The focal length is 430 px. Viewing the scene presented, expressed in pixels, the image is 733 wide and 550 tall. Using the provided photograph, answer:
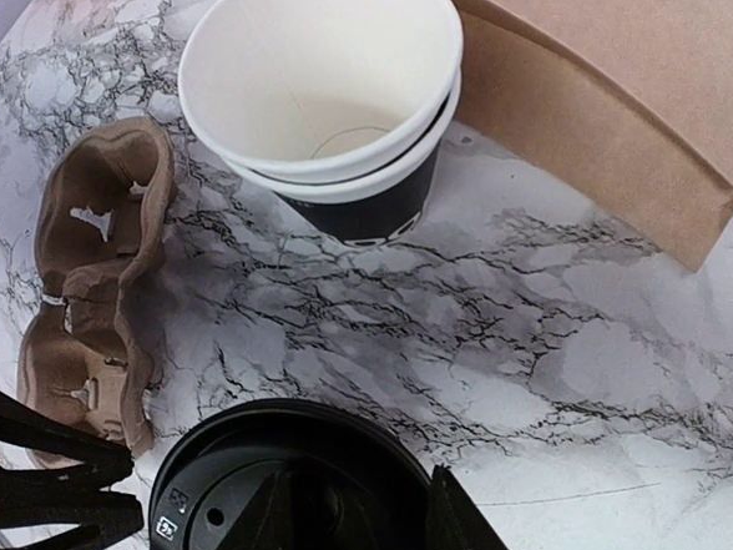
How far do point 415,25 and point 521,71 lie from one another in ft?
0.348

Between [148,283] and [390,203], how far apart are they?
0.171 m

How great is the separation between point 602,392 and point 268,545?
0.190 m

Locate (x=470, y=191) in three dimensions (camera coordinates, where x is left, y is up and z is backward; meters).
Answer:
(-0.057, 0.046, -0.228)

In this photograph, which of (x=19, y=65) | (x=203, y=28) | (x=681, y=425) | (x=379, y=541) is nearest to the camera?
(x=379, y=541)

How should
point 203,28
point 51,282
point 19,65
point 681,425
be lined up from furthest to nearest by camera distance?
1. point 19,65
2. point 51,282
3. point 681,425
4. point 203,28

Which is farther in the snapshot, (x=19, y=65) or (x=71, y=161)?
(x=19, y=65)

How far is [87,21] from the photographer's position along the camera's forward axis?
322 mm

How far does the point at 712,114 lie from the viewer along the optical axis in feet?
0.425

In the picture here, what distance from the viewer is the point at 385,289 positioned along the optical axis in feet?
0.731

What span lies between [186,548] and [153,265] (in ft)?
0.618

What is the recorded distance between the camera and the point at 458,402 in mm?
206

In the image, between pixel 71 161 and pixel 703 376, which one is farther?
pixel 71 161

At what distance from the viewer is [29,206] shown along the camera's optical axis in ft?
0.908

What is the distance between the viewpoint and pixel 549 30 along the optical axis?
0.451ft

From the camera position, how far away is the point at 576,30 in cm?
13.8

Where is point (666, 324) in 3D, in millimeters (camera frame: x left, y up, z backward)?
(-166, -27, -197)

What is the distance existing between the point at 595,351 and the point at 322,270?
0.498ft

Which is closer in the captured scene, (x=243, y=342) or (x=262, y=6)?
(x=262, y=6)

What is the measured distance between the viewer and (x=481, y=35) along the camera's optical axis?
196 mm

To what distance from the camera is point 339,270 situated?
22.8cm

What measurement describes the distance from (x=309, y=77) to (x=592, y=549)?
0.873ft

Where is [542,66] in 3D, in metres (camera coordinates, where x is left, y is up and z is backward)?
(-0.091, 0.107, -0.191)
